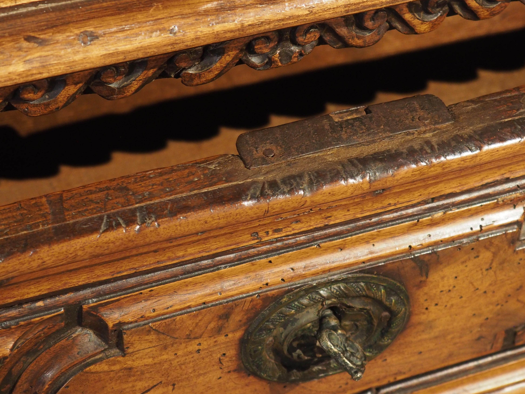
[request] longest dimension the rusted metal hardware at pixel <340, 128>
Answer in centimeters. No need to be exact.
[reply] End to end, the rusted metal hardware at pixel <340, 128> spans about 9 centimeters.
[request] What would a ruler say the drawer handle ring at pixel <326, 329> is, lengthwise? Answer in centimeters. No need to be exact.
[reply] The true length of the drawer handle ring at pixel <326, 329>, not its pixel size, is 8 centimeters.
[request] In the actual world, the bronze ring pull at pixel <340, 346> is how far from the drawer handle ring at pixel <326, 329>? Answer in centimeters. No need to be exact.
[reply] The distance separating the bronze ring pull at pixel <340, 346> and the drawer handle ring at pixel <326, 329> is roughly 1 centimeter.
